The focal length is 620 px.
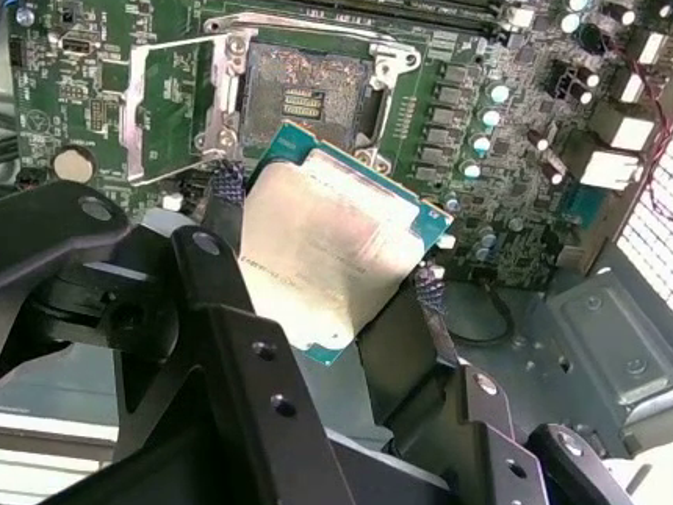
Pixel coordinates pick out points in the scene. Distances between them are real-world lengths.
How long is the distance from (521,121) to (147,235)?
0.844 ft

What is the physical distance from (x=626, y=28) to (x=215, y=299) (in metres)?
0.280

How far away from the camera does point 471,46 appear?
11.97 inches

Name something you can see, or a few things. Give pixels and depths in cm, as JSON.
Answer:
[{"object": "cpu cover", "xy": [227, 88], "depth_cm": 29.8}]

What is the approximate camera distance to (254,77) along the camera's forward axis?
0.987 ft

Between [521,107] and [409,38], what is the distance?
0.068m

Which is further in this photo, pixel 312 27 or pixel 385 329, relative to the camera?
pixel 312 27

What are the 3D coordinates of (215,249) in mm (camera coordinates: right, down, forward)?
(-22, -1, 111)

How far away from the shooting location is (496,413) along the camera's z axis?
11.3 cm

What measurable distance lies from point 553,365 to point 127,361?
24.6 cm

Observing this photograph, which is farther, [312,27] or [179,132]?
[179,132]

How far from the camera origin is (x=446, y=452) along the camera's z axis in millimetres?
104

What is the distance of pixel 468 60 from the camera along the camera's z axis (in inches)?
12.12

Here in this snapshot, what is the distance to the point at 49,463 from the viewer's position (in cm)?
22.3

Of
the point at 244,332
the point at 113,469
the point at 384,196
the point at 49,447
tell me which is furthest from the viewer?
the point at 49,447

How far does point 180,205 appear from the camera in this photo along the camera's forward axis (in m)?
0.324

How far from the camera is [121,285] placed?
0.324 ft

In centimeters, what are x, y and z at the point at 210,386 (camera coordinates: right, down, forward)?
(-1.7, 1.8, 8.0)
